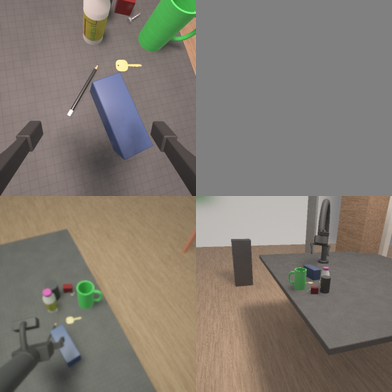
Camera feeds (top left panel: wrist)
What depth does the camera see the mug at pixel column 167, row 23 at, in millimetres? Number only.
225
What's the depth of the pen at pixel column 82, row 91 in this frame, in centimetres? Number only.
25.9
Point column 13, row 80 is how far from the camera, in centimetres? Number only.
25.3
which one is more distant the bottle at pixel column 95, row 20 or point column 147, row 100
point column 147, row 100
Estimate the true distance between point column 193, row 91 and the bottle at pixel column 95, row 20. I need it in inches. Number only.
10.8
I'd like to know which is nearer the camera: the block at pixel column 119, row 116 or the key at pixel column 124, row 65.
block
